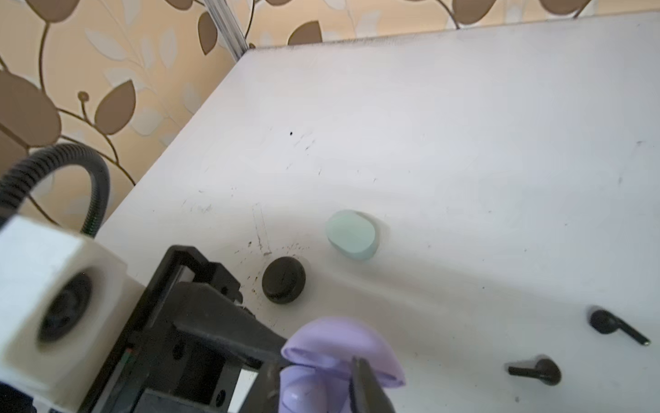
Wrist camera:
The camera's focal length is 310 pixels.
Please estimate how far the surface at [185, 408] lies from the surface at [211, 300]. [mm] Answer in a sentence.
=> A straight line from the surface at [185, 408] to the surface at [211, 300] would be 40 millimeters long.
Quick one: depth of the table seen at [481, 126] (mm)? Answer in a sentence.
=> The depth of the table seen at [481, 126] is 389 millimeters.
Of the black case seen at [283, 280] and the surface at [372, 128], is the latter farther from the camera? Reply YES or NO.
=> YES
